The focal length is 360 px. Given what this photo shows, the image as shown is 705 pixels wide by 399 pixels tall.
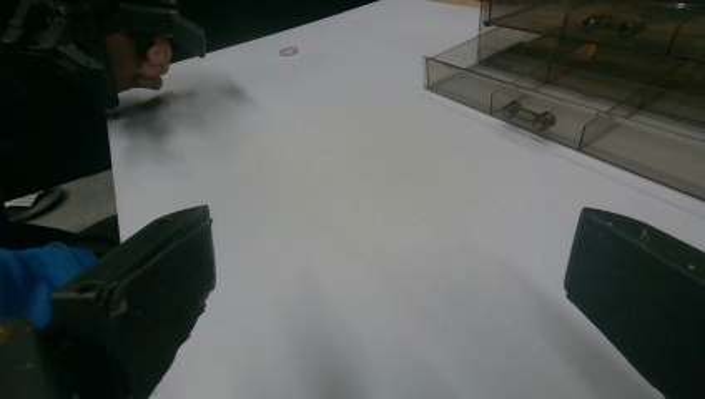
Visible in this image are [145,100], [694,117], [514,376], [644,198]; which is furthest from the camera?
[145,100]

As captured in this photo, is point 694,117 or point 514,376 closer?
point 514,376

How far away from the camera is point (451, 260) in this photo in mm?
179

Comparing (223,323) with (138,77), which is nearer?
(223,323)

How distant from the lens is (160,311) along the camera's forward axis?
0.07 m

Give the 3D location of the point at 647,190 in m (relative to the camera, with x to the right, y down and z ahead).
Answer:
(0.162, -0.005, 0.196)

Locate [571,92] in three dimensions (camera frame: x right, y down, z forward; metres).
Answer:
(0.174, -0.085, 0.284)

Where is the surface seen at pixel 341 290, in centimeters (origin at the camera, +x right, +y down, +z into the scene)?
(-0.5, 4.4, 17.6)

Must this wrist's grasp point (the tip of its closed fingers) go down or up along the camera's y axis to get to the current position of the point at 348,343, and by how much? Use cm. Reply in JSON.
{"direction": "down", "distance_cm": 5.5}

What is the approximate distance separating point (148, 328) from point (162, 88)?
1.521 ft

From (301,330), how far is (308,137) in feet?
0.57

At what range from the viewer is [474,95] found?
0.929ft

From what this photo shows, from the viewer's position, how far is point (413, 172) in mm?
240

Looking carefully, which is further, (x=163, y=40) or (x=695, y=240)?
(x=163, y=40)

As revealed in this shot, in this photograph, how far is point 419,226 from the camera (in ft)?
0.66

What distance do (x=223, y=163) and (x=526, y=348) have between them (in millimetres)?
238

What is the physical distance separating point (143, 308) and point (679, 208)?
0.24 metres

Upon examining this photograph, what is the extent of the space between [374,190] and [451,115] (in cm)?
10.8

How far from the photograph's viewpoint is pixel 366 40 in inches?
18.70

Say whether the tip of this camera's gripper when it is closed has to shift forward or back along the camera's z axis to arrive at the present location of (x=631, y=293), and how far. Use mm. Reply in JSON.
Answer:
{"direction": "back", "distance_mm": 37}

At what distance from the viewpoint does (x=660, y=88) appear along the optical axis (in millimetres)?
248

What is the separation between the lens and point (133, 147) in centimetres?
33.3

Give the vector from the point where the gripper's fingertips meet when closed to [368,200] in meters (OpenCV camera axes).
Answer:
(0.001, -0.006, 0.113)

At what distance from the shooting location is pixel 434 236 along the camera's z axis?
19.3cm

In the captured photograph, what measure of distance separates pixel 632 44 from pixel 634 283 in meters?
0.24

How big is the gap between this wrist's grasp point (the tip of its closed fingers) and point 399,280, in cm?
7.2

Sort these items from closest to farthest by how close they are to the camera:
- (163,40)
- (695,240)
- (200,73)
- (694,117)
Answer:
(695,240), (694,117), (163,40), (200,73)
